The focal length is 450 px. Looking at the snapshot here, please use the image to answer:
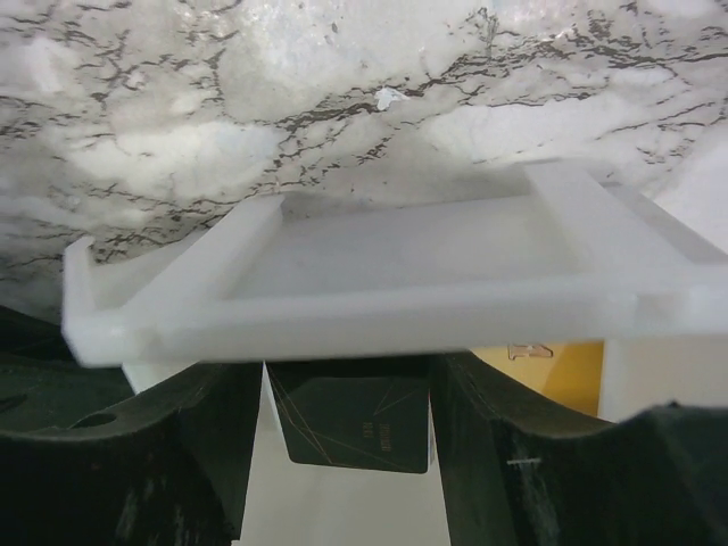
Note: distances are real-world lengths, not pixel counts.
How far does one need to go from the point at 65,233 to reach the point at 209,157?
0.070 meters

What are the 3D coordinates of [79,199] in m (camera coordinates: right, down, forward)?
(-0.106, -0.028, 0.161)

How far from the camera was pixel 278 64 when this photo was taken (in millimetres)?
133

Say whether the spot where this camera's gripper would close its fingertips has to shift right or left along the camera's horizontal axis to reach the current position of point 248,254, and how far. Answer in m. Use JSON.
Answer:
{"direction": "left", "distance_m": 0.026}

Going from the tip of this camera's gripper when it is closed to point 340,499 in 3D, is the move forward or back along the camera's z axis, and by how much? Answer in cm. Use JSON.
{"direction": "forward", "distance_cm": 7.3}

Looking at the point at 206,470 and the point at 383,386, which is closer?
the point at 206,470

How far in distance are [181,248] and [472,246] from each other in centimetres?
10.8

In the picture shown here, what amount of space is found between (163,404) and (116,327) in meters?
0.017

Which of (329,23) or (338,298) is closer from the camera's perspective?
(338,298)

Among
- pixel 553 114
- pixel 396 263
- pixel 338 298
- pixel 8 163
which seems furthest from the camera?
pixel 8 163

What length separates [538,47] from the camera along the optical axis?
12.3 cm

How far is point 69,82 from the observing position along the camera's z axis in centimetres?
14.2

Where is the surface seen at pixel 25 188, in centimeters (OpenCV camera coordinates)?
(-12.6, -3.2, 16.2)

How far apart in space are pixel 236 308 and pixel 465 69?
0.096 meters

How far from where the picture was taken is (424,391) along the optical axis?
5.38 inches

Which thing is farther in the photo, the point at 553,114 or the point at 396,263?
the point at 553,114

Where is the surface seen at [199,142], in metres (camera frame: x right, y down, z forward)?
(-0.056, -0.044, 0.147)

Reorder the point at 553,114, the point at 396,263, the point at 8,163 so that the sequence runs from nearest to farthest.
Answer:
the point at 396,263
the point at 553,114
the point at 8,163

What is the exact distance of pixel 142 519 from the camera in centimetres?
6.5

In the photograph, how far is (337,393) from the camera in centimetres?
14.0

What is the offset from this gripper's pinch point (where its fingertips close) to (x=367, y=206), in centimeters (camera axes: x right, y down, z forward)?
(0.6, -4.3, 0.1)

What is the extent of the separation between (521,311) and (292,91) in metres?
0.101

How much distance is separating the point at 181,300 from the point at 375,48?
0.090 meters

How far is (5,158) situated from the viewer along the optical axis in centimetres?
15.7

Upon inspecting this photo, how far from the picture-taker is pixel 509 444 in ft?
0.203

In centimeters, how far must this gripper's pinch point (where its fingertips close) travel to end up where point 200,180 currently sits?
7.4

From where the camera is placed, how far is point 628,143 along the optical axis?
13.2 centimetres
